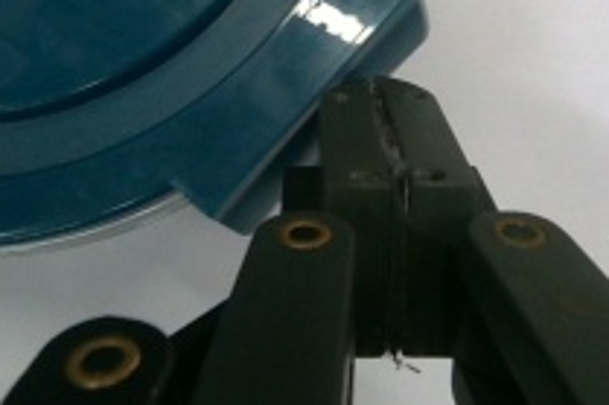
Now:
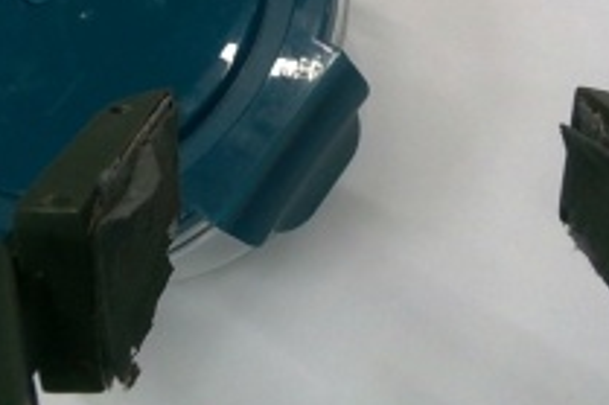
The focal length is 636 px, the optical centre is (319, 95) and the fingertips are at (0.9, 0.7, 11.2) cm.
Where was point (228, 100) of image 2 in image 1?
[232, 16]
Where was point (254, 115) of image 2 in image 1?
[277, 55]
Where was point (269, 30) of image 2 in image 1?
out of view
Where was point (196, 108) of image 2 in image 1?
[186, 22]
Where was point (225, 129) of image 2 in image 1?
[231, 66]
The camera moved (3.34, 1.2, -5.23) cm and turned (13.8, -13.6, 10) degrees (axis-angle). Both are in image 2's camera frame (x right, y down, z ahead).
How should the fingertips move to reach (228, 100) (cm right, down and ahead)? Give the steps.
Same point in image 1: (232, 16)
Lens distortion: small
Corrected for the turn = (232, 16) rotated by (-13.8, 13.6, -10) degrees = (385, 173)
Parallax in x = 385 - 228 = 157 px
Pixels from centre = 385 - 319 = 66 px
Depth = (focal length × move right - pixels from centre × move ahead) / parallax = (636 × 3.34 - 66 × (-5.23)) / 157 = (2124.24 - (-345.18)) / 157 = 2469.42 / 157 = 15.7 cm
Right of the camera = (x - centre x) × depth / focal length = (228 - 319) × 15.7 / 636 = -2.2 cm
Down from the camera = (y - centre y) × depth / focal length = (100 - 95) × 15.7 / 636 = 0.1 cm
Offset = (right, down, depth) - fingertips = (-2.2, 0.1, 15.7) - (0.9, 0.7, 11.2) = (-3.1, -0.6, 4.5) cm
Between the fingers? no
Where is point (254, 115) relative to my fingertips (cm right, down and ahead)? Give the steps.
Same point in image 1: (277, 55)
Lens distortion: small
Corrected for the turn = (277, 55) rotated by (-13.8, 13.6, -10) degrees = (437, 204)
Parallax in x = 437 - 254 = 183 px
Pixels from centre = 437 - 319 = 118 px
Depth = (focal length × move right - pixels from centre × move ahead) / parallax = (636 × 3.34 - 118 × (-5.23)) / 183 = (2124.24 - (-617.14)) / 183 = 2741.38 / 183 = 15.0 cm
Right of the camera = (x - centre x) × depth / focal length = (254 - 319) × 15.0 / 636 = -1.5 cm
Down from the camera = (y - centre y) × depth / focal length = (115 - 95) × 15.0 / 636 = 0.5 cm
Offset = (right, down, depth) - fingertips = (-1.5, 0.5, 15.0) - (0.9, 0.7, 11.2) = (-2.4, -0.2, 3.8) cm
Between the fingers? no
